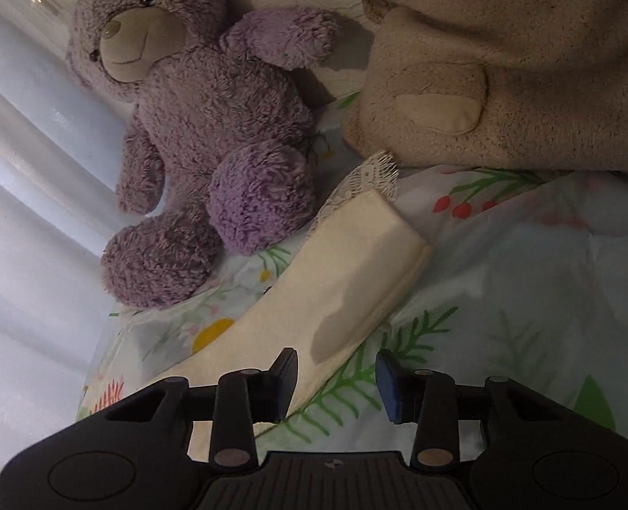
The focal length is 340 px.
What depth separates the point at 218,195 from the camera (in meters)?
0.27

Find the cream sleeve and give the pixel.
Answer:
(329, 286)

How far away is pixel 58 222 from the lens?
0.41m

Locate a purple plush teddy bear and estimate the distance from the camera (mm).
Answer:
(204,116), 301 mm

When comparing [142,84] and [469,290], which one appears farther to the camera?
[142,84]

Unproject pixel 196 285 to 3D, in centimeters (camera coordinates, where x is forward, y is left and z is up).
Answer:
(30.5, 10.8, -2.7)

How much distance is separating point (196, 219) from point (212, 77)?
0.14 meters

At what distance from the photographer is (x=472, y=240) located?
0.16 m

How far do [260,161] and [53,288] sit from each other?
1.324 feet

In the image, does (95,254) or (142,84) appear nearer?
(142,84)

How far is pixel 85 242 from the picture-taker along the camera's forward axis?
17.32 inches

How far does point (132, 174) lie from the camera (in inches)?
13.65

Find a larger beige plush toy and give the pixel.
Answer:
[537,64]

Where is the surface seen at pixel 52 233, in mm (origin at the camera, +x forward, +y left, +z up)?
(400, 385, 37)

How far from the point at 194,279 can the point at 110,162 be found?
0.33 metres

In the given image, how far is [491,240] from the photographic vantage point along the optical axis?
0.511 feet

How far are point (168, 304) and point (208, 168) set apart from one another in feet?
0.46

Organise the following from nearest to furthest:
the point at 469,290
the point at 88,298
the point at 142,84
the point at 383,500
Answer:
the point at 383,500 → the point at 469,290 → the point at 142,84 → the point at 88,298

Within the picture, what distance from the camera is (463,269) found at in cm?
15.7

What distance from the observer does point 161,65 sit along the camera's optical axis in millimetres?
275
